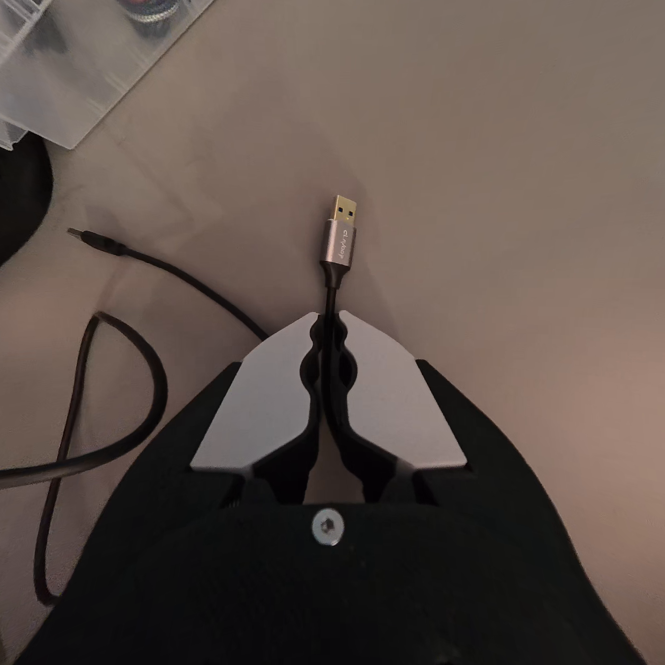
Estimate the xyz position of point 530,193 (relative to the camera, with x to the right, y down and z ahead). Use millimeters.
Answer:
(89, -63, 125)

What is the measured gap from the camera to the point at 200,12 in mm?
180

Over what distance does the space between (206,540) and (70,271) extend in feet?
0.80

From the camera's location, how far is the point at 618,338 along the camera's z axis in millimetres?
114

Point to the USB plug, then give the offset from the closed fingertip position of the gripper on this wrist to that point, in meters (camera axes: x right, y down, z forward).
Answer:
[341, 230], offset (0.006, -0.044, -0.006)

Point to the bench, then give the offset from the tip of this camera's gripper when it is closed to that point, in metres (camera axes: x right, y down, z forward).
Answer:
(486, 151), offset (0.073, -0.078, -0.014)

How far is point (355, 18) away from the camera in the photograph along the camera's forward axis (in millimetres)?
152

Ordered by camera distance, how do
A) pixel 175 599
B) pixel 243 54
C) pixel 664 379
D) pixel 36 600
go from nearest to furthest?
pixel 175 599, pixel 664 379, pixel 243 54, pixel 36 600

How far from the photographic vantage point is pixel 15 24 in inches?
5.69

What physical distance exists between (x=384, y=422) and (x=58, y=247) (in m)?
0.27

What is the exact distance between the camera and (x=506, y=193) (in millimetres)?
128

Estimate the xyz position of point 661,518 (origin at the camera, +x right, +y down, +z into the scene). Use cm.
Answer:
(12.7, 7.2, 10.8)

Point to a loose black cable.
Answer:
[187,277]

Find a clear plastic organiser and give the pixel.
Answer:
[68, 68]

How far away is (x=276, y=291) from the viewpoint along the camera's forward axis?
15.8 cm

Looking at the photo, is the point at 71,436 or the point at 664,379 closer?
the point at 664,379

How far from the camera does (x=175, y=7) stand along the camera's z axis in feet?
0.56

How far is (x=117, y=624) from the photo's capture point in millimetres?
40

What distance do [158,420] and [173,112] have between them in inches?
7.67

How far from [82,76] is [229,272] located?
0.16m

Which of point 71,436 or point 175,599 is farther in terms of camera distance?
point 71,436
